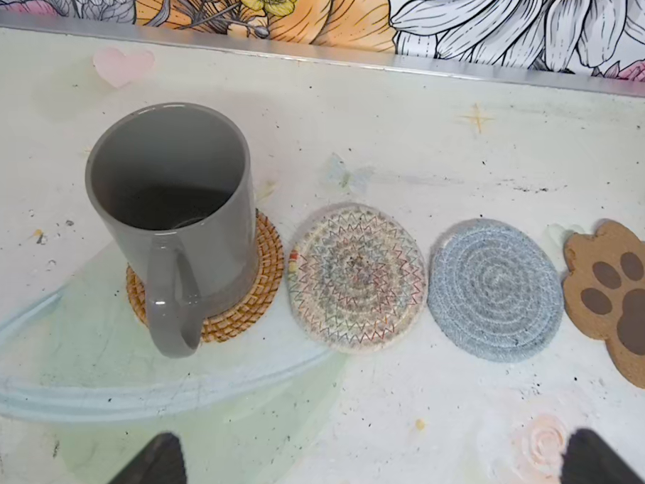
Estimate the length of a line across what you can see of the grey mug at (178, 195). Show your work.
Actual size ≈ 12.8 cm
Endpoints: (140, 110), (229, 307)
Size in the image = √((229 − 140)² + (307 − 110)²) = 216 px
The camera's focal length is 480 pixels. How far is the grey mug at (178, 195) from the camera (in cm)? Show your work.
Depth = focal length × actual size / size in the image = 480 × 12.8 / 216 = 28.4 cm
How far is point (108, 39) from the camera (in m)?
0.455
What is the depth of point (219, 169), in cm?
29.7
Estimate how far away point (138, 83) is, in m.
0.431
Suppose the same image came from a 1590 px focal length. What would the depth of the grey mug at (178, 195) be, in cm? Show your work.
Depth = focal length × actual size / size in the image = 1590 × 12.8 / 216 = 94.2 cm
